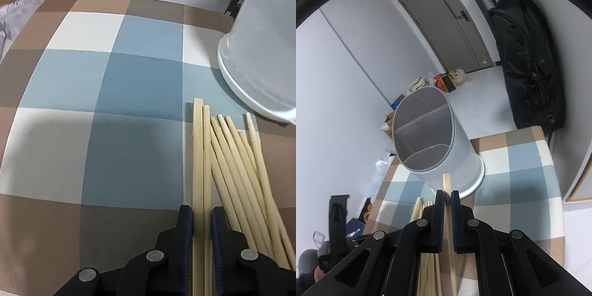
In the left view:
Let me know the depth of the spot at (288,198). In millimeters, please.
138 millimeters
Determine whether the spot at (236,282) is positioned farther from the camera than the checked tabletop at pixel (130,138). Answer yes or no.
no
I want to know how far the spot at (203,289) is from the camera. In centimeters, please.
10.6 centimeters
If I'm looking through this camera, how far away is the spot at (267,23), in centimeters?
10.3 centimeters
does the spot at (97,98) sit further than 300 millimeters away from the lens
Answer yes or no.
no
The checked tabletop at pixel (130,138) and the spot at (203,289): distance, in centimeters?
10.5 centimeters
